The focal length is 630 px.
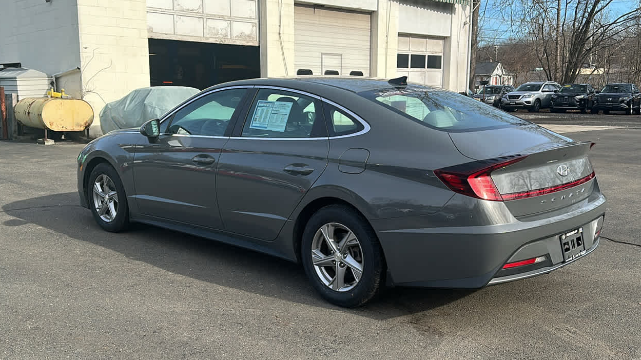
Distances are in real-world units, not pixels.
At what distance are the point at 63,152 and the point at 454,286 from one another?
11265mm

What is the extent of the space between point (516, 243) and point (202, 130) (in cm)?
276

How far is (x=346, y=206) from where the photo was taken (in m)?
4.12

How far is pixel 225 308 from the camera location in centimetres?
414

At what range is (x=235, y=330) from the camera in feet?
12.4

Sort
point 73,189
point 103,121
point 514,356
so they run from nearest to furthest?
1. point 514,356
2. point 73,189
3. point 103,121

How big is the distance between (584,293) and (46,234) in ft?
15.7

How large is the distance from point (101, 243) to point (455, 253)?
346cm

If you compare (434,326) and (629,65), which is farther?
(629,65)

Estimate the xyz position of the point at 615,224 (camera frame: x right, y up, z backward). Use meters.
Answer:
(3.07, -0.46, -6.58)

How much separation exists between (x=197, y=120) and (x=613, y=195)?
222 inches

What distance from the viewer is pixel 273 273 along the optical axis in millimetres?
4946

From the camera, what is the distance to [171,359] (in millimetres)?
3371

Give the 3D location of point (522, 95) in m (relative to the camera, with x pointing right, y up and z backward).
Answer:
(10.80, 4.54, -33.69)

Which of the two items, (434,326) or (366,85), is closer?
(434,326)

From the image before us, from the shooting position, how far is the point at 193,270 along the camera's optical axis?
4.97 m

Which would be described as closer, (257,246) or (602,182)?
(257,246)

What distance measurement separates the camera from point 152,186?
5531mm

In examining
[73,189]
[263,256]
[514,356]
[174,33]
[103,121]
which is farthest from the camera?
[174,33]

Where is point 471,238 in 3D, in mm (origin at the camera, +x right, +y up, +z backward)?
(866, -337, -3612)

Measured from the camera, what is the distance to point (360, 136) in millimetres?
4168

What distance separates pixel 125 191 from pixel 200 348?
2.73 m

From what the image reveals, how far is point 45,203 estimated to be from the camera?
24.8 ft
